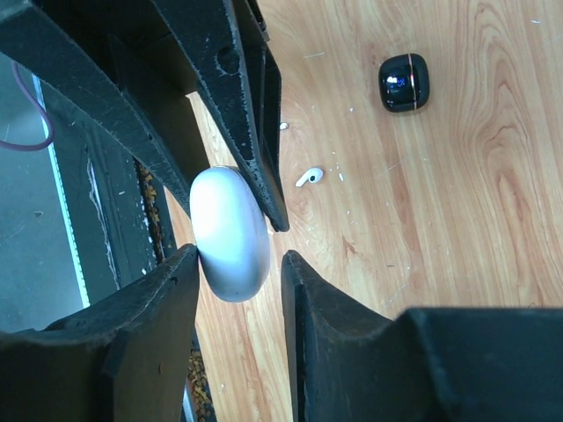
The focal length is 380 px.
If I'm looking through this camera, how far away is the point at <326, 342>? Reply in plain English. The camera is 0.056 m from the point at <326, 342>.
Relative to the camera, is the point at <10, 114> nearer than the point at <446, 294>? Nope
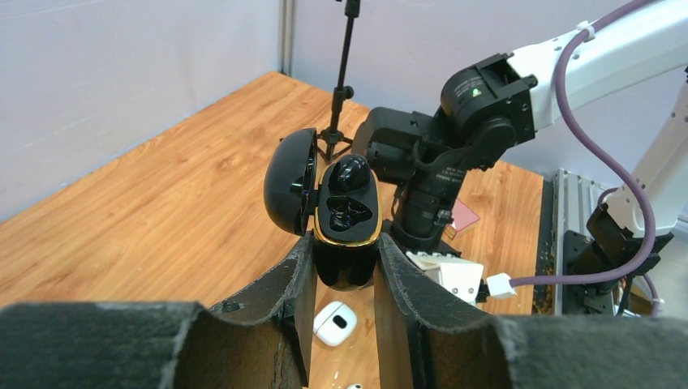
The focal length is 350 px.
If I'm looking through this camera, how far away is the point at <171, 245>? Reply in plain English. The camera is 0.491 m from the point at <171, 245>.
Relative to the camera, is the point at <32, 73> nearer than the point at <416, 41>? Yep
